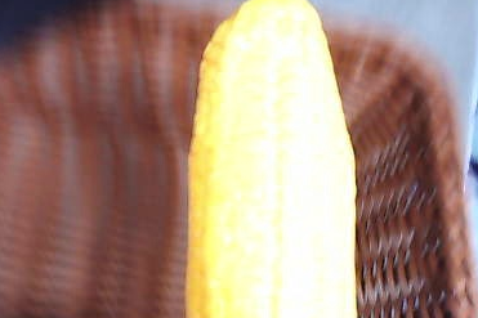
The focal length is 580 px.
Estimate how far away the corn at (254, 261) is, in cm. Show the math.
Physical size ≈ 3.4 cm
Opposite edges: (187, 261), (356, 261)
Size in pixels = 356 − 187 = 169 px
Depth = focal length × physical size ÷ size in pixels = 580 × 3.4 ÷ 169 = 11.7 cm
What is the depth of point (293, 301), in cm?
10.8
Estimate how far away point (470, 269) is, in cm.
22.5
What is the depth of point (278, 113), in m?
0.113
